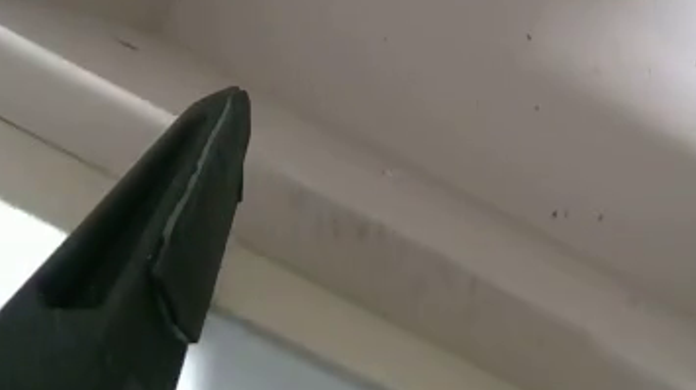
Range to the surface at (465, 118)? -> 10.9 inches
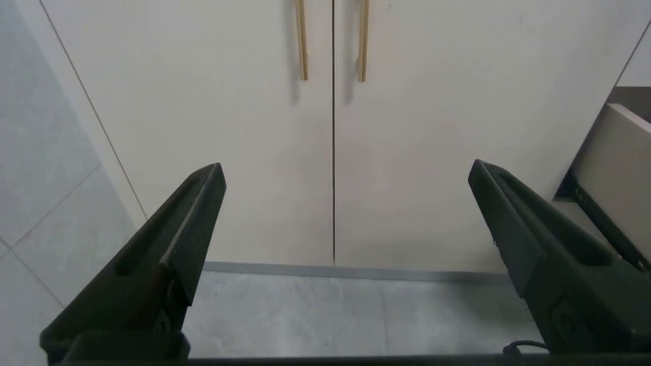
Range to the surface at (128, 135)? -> 22.3 inches
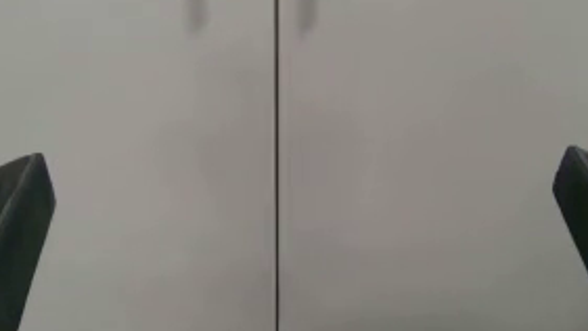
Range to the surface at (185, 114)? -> 21.9 inches
